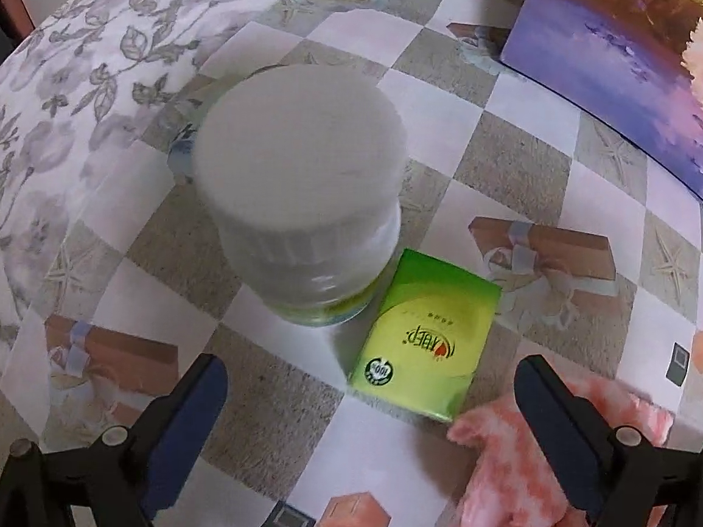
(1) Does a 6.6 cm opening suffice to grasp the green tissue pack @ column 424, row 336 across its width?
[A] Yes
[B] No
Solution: A
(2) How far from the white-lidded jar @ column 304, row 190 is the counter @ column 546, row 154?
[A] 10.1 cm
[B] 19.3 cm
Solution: B
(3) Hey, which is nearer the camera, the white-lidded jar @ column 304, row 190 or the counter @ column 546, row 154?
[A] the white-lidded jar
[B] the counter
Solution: A
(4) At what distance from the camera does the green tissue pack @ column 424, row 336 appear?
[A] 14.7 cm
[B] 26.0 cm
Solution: A
